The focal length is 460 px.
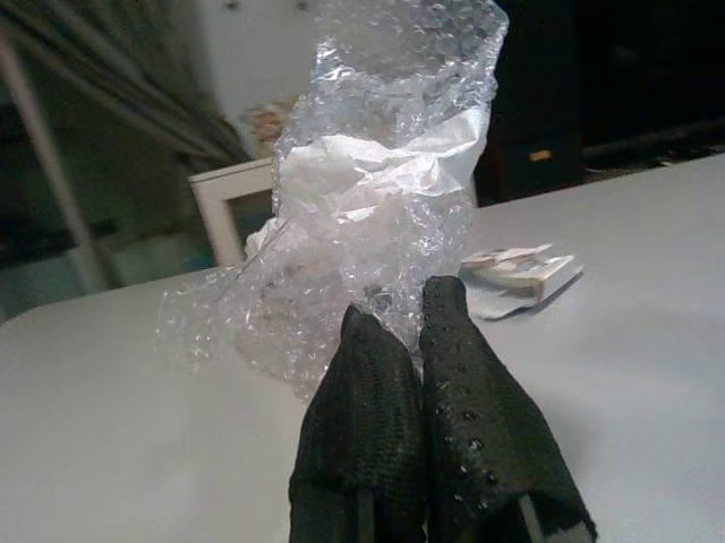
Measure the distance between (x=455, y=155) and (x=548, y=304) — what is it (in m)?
0.311

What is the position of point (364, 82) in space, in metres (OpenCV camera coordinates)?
(0.000, -0.054, 0.133)

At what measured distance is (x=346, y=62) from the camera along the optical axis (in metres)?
0.134

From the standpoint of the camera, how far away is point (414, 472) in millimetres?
59

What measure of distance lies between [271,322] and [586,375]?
0.779 ft

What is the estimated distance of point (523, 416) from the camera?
0.200ft

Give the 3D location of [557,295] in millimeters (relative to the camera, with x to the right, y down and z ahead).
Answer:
(174, 24, 411)

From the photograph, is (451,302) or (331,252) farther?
(331,252)

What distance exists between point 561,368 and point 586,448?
7.6cm

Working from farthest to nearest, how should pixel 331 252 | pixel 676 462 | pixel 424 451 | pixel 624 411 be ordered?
pixel 624 411 > pixel 676 462 > pixel 331 252 > pixel 424 451

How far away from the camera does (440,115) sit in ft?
0.416

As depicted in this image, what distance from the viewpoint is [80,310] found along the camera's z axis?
29.13 inches

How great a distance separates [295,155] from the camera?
13.2 centimetres

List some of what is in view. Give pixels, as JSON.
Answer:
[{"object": "clear bubble-wrap bag", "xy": [381, 192]}]

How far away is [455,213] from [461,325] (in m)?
0.047

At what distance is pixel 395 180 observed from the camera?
4.67 inches

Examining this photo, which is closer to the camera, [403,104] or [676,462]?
[403,104]

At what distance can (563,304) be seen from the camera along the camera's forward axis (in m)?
0.390
